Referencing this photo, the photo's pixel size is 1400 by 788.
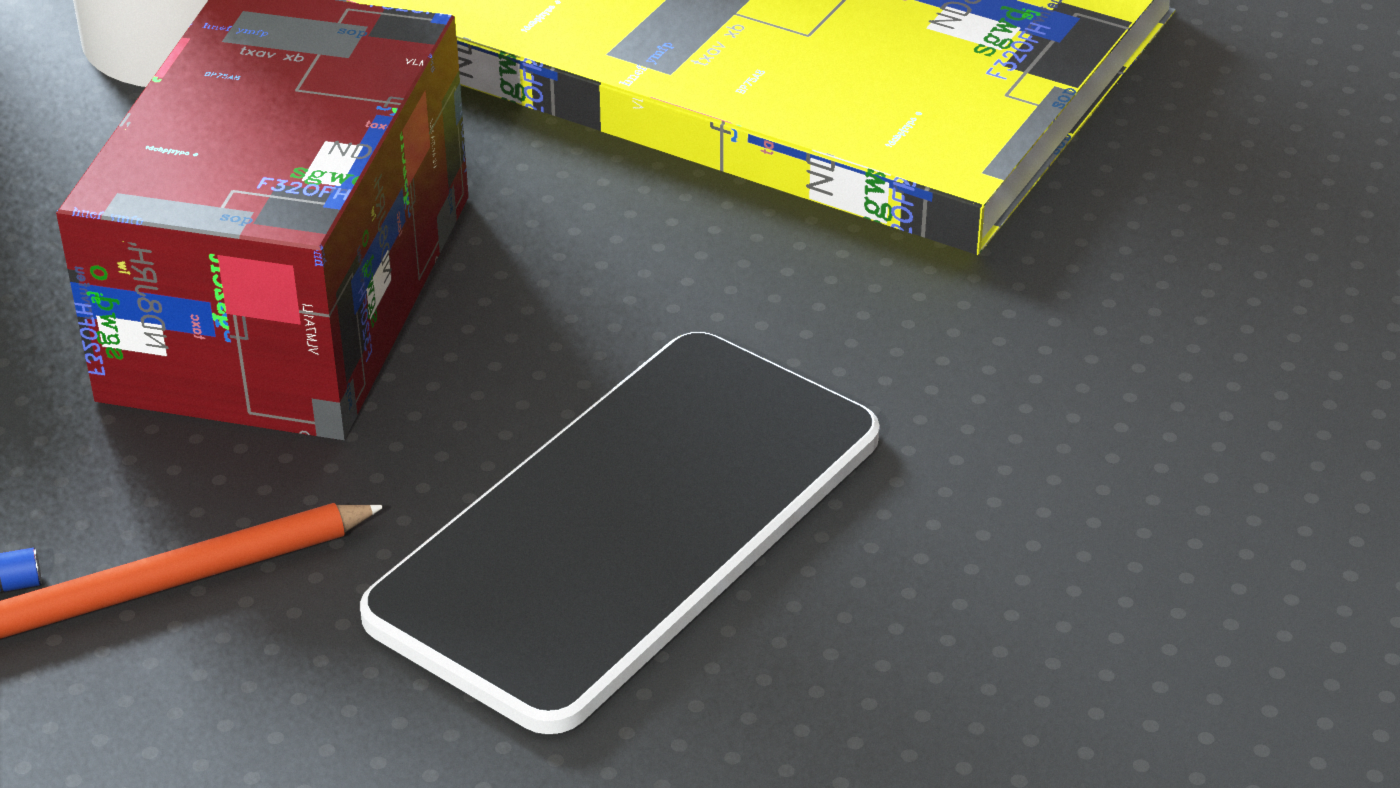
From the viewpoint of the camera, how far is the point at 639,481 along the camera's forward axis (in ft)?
2.354

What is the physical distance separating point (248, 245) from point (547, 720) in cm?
15.9

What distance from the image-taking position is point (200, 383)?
741 millimetres

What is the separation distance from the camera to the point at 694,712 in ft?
2.172

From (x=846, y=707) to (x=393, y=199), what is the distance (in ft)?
0.688

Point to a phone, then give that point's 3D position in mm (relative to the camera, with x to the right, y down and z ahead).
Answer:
[618,531], at (-22, 38, 702)

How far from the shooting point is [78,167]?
2.783ft

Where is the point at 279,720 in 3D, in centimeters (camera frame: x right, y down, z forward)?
(-10.8, 8.4, 66.0)

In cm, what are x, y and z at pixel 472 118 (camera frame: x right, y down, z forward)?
(-7.7, -9.4, 87.0)

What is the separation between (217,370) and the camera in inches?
28.97

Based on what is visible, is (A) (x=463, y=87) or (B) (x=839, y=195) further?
(A) (x=463, y=87)

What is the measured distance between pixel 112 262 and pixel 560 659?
6.88 inches

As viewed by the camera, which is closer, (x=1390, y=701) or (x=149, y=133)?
(x=1390, y=701)

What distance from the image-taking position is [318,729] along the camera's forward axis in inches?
25.89

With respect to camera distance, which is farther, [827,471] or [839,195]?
[839,195]

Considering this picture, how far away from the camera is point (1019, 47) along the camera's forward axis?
868 mm

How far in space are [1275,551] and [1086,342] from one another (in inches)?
3.96

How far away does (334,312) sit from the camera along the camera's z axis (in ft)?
2.351
